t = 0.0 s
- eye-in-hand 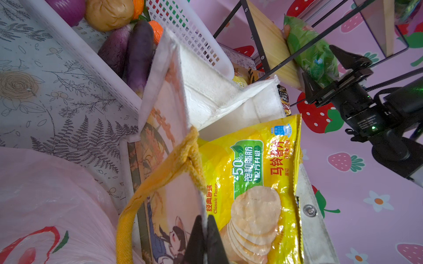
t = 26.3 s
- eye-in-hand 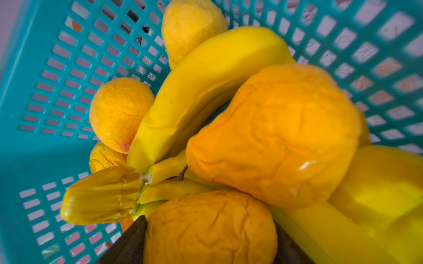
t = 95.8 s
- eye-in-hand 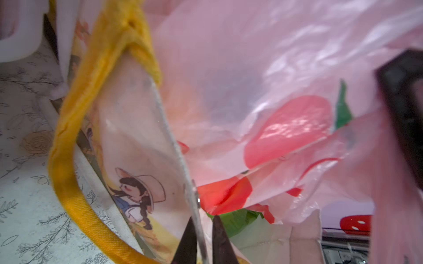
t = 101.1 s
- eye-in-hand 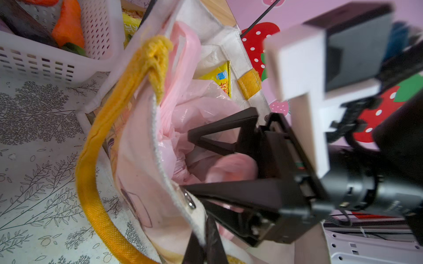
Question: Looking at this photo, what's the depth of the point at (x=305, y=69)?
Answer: 6.8 cm or so.

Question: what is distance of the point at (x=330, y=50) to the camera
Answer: It's about 6.3 cm away.

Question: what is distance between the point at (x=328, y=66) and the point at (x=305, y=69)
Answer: Roughly 0.9 cm in a straight line.

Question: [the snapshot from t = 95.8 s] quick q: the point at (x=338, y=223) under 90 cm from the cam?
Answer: Yes

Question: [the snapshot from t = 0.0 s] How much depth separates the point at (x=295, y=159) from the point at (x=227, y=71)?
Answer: The gap is 19.9 cm.

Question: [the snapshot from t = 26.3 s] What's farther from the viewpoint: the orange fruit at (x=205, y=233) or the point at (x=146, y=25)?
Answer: The point at (x=146, y=25) is further.

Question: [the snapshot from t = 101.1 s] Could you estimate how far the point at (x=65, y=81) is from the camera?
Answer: Close to 21.2 cm.

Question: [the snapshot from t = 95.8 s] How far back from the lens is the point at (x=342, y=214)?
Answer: I'd estimate 49.7 cm.

